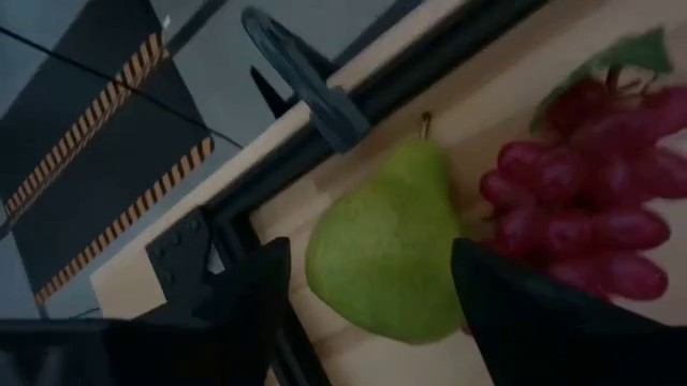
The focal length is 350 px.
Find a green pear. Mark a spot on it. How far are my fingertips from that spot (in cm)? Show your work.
Where the fingertips would meet: at (378, 257), depth ≈ 11.0 cm
Green pear: at (389, 249), depth ≈ 12.8 cm
Forward = object depth - fingertip depth = 12.8 - 11.0 = 1.8 cm
Right of the fingertips ≈ 0.6 cm
Down from the fingertips ≈ 0.0 cm
Total distance = √(forward² + right² + down²) = √(1.8² + 0.6² + 0.0²) = 1.9 cm
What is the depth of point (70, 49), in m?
1.682
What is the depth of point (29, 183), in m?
1.844
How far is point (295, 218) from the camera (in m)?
0.226
